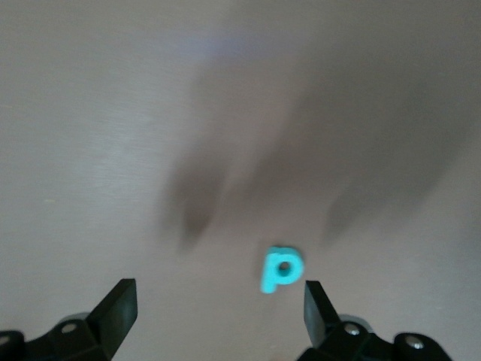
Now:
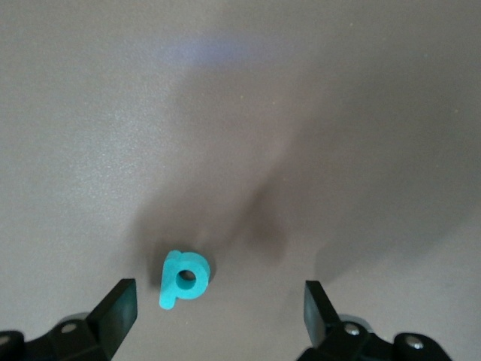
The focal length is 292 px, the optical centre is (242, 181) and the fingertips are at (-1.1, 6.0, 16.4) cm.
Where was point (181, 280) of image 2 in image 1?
[278, 269]
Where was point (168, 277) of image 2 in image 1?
[270, 268]
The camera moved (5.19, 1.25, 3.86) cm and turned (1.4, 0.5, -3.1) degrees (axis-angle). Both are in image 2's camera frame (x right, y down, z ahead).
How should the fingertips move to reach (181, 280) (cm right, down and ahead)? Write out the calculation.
Same point in image 1: (278, 269)
Lens distortion: small
Corrected for the turn = (278, 269) rotated by (-1.4, -0.5, 3.1) degrees = (271, 279)
Parallax in x = 271 - 181 = 90 px
Pixels from centre = 271 - 242 = 29 px
Depth = (focal length * move right - pixels from centre * move ahead) / parallax = (292 * 5.19 - 29 * 3.86) / 90 = (1515.48 - 111.94) / 90 = 1403.54 / 90 = 15.6 cm
Right of the camera = (x - centre x) * depth / focal length = (181 - 242) * 15.6 / 292 = -3.3 cm
Down from the camera = (y - centre y) * depth / focal length = (280 - 181) * 15.6 / 292 = 5.3 cm
From the fingertips = (right, down, depth) - fingertips = (-3.3, 5.3, 15.6) - (-1.1, 6.0, 16.4) = (-2.2, -0.7, -0.8) cm
Would closing now pinch that exact spot? maybe
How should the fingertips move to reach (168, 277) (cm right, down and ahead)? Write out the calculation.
Same point in image 1: (270, 268)
Lens distortion: small
Corrected for the turn = (270, 268) rotated by (-1.4, -0.5, 3.1) degrees = (263, 277)
Parallax in x = 263 - 168 = 95 px
Pixels from centre = 263 - 242 = 21 px
Depth = (focal length * move right - pixels from centre * move ahead) / parallax = (292 * 5.19 - 21 * 3.86) / 95 = (1515.48 - 81.06) / 95 = 1434.42 / 95 = 15.1 cm
Right of the camera = (x - centre x) * depth / focal length = (168 - 242) * 15.1 / 292 = -3.8 cm
Down from the camera = (y - centre y) * depth / focal length = (277 - 181) * 15.1 / 292 = 5.0 cm
From the fingertips = (right, down, depth) - fingertips = (-3.8, 5.0, 15.1) - (-1.1, 6.0, 16.4) = (-2.7, -1.0, -1.3) cm
Would closing now pinch that exact spot? maybe
